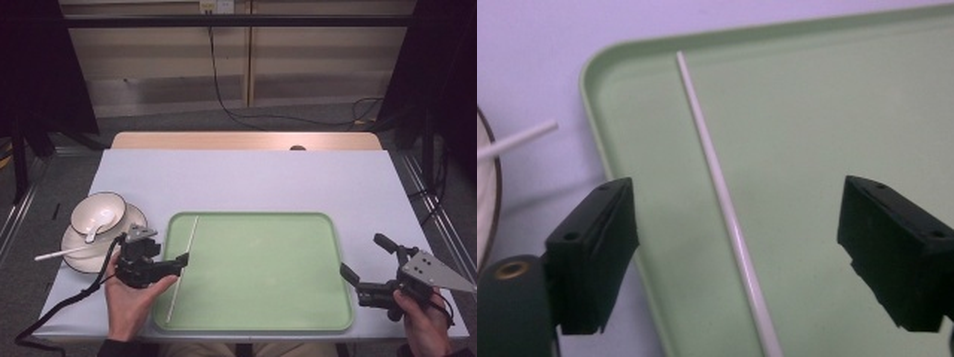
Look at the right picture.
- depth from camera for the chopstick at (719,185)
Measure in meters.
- 0.164 meters
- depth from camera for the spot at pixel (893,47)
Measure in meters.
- 0.262 meters
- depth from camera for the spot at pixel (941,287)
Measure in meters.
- 0.067 meters
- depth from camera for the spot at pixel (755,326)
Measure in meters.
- 0.137 meters
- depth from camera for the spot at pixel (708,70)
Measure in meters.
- 0.202 meters
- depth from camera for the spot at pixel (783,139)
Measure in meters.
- 0.189 meters
